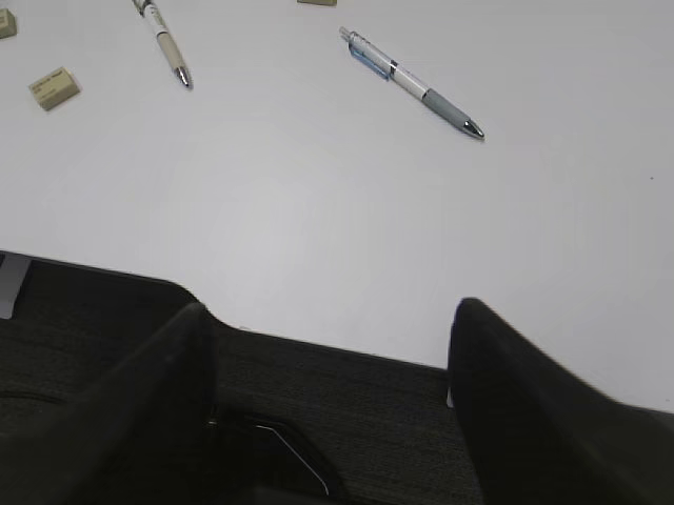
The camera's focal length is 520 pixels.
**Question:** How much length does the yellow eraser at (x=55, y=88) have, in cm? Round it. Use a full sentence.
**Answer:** The longest measurement of the yellow eraser at (x=55, y=88) is around 3cm.

